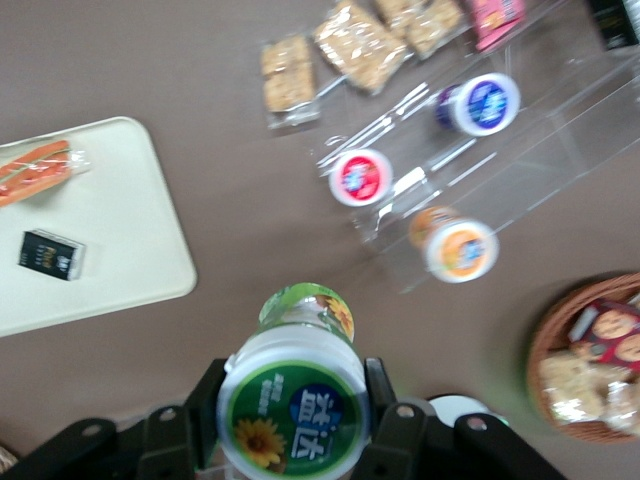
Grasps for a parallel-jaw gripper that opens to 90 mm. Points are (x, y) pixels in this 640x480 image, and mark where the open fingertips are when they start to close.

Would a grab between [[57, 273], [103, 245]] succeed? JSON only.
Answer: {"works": false, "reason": "slips"}

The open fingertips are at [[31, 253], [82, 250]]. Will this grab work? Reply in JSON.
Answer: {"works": false, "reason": "too_narrow"}

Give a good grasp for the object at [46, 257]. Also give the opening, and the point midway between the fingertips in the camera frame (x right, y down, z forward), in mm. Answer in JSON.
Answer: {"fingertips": [[38, 274], [51, 220]], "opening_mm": 90, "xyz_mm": [-407, 11, 556]}

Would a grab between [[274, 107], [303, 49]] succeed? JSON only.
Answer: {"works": false, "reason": "too_narrow"}

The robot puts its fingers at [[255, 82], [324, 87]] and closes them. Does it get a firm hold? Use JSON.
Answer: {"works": true}

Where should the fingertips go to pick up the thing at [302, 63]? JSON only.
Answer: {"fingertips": [[257, 84], [319, 78]]}

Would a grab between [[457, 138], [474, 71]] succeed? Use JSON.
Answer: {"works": true}

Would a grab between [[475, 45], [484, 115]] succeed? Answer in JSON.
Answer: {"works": false, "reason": "finger_hits_object"}

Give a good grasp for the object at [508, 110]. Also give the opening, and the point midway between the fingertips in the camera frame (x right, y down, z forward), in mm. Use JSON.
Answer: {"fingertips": [[472, 68], [476, 144]], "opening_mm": 74, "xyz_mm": [152, -135, 387]}

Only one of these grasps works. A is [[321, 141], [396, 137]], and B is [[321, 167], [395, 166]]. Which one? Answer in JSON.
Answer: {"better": "B", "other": "slips"}

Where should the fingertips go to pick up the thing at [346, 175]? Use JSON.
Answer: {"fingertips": [[330, 201], [386, 148]]}

